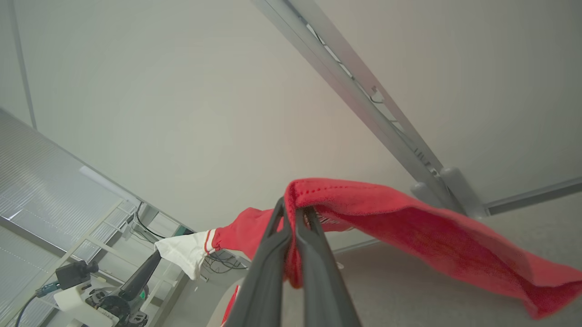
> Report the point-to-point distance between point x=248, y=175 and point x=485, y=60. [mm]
608 millimetres
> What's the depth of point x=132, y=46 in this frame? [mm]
505 millimetres
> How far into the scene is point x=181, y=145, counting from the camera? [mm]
689 millimetres
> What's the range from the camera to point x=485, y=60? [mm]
349 millimetres
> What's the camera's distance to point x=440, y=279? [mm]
268 millimetres
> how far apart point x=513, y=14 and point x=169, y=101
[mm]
697 millimetres
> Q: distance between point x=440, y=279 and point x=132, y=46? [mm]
724 millimetres
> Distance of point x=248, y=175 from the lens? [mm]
705 millimetres
